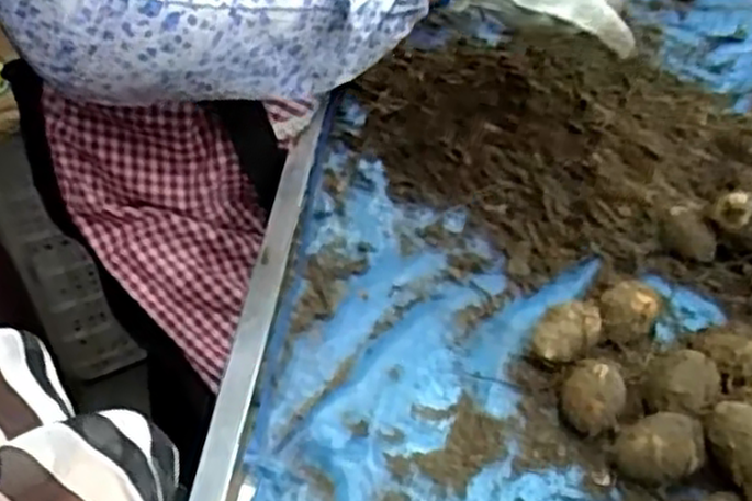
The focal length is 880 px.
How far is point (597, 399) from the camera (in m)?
0.506
